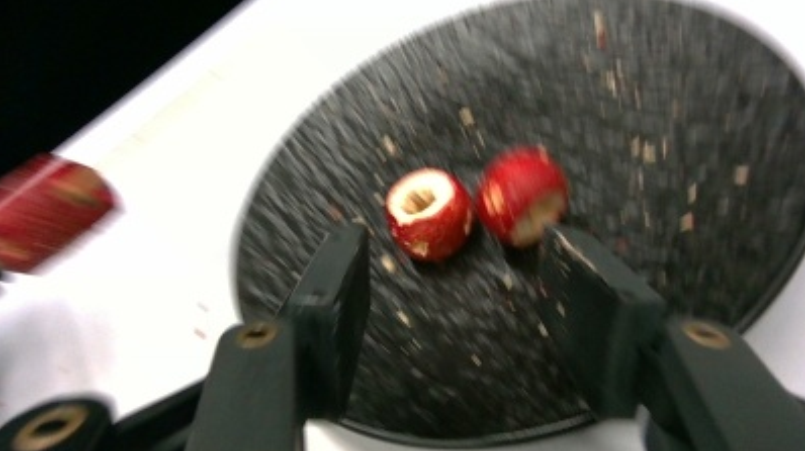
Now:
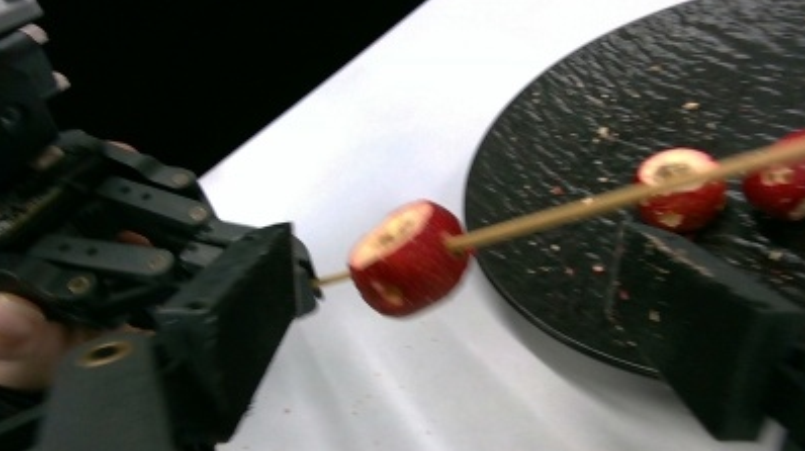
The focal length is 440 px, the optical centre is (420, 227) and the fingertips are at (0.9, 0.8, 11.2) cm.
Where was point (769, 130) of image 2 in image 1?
[525, 143]
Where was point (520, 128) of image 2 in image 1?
[312, 143]
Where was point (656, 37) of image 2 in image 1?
[447, 43]
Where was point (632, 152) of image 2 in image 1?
[409, 167]
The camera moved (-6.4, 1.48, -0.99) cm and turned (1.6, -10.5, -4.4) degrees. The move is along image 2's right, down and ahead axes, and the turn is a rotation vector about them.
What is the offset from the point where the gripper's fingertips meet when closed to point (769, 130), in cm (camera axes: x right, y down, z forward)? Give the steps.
Match in image 1: (525, 143)
Lens distortion: small
With the camera's turn undone = (525, 143) rotated by (-1.6, 10.5, 4.4) degrees = (621, 163)
Shift in x = 621 - 769 = -148 px
Pixels from centre = 621 - 420 = 201 px
Depth = (focal length · move right - pixels from centre · move ahead) / shift = (440 · (-6.4) - 201 · (-0.99)) / (-148) = (-2816 - (-198.99)) / (-148) = -2617.01 / (-148) = 17.7 cm
Right of the camera ≈ 14.2 cm
Down from the camera ≈ -4.0 cm
Offset = (right, down, depth) - fingertips = (14.2, -4.0, 17.7) - (0.9, 0.8, 11.2) = (13.3, -4.8, 6.5) cm
Between the fingers? no
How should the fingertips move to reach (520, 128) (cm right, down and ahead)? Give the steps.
Match in image 1: (312, 143)
Lens distortion: small
With the camera's turn undone = (312, 143) rotated by (-1.6, 10.5, 4.4) degrees = (401, 153)
Shift in x = 401 - 520 = -119 px
Pixels from centre = 401 - 420 = -19 px
Depth = (focal length · move right - pixels from centre · move ahead) / shift = (440 · (-6.4) - (-19) · (-0.99)) / (-119) = (-2816 - 18.81) / (-119) = -2834.81 / (-119) = 23.8 cm
Right of the camera = (x - centre x) · depth / focal length = (520 - 420) · 23.8 / 440 = 5.4 cm
Down from the camera = (y - centre y) · depth / focal length = (128 - 227) · 23.8 / 440 = -5.4 cm
Offset = (right, down, depth) - fingertips = (5.4, -5.4, 23.8) - (0.9, 0.8, 11.2) = (4.5, -6.2, 12.6) cm
Between the fingers? no
